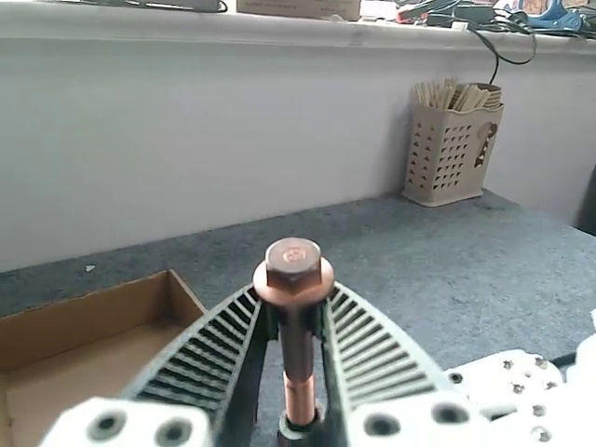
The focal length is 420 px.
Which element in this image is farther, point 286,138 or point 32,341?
point 286,138

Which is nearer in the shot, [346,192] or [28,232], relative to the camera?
[28,232]

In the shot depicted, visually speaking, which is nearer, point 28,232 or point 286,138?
point 28,232

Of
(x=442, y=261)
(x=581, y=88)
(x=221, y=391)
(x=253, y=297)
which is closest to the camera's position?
(x=221, y=391)

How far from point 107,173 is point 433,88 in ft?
1.580

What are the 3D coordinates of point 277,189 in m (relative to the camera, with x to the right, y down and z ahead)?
(-0.029, -0.048, 0.589)

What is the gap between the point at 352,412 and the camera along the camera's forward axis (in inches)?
3.11

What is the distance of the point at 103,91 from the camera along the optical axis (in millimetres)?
420

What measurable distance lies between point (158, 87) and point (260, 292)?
0.389m

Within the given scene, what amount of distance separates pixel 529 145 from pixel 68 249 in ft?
2.723

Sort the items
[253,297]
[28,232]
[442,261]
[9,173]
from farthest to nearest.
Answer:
[442,261], [28,232], [9,173], [253,297]

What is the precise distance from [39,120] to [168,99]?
12.4 centimetres

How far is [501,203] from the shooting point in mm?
734

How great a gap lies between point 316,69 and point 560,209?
0.814 m

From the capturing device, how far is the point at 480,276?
0.519 m

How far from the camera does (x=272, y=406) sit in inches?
12.87

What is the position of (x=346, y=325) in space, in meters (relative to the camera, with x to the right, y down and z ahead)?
(0.012, 0.026, 0.106)

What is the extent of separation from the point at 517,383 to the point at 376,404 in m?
0.095

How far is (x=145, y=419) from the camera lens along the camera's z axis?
73mm

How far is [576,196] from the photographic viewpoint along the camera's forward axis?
41.33 inches

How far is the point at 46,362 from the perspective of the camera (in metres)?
0.346

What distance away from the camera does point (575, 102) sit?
0.864 m

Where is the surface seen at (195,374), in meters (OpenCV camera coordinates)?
(-0.022, 0.033, 0.091)
